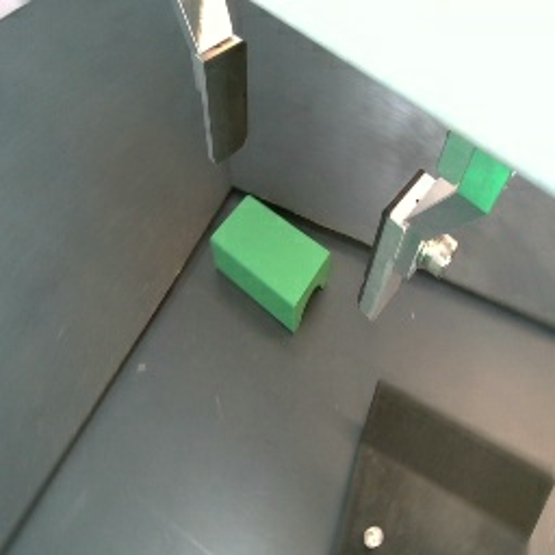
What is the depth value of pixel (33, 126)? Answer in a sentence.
From where the picture was taken, pixel (33, 126) is about 27.1 centimeters away.
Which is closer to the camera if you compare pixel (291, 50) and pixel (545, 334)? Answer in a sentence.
Looking at pixel (291, 50) and pixel (545, 334), what sits nearer the lens is pixel (545, 334).
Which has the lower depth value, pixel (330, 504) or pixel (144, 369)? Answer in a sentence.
In the comparison between pixel (330, 504) and pixel (144, 369), the closer to the camera is pixel (330, 504).
